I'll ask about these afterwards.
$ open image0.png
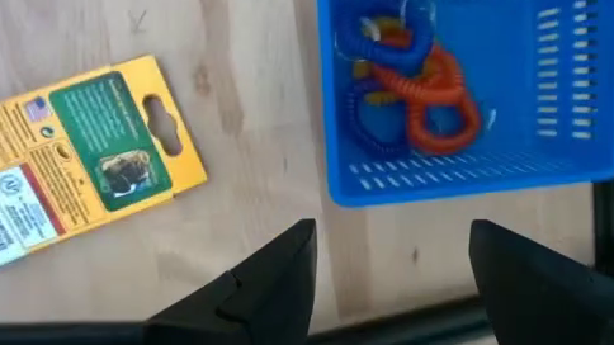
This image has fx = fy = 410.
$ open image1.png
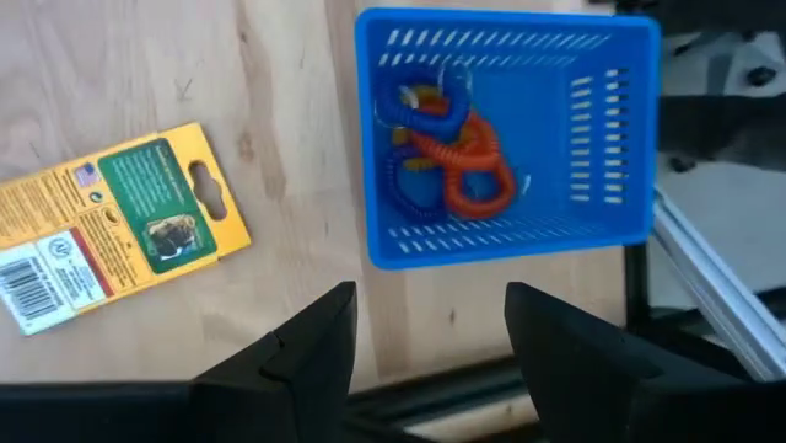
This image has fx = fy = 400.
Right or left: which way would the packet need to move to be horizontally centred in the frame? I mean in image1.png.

right

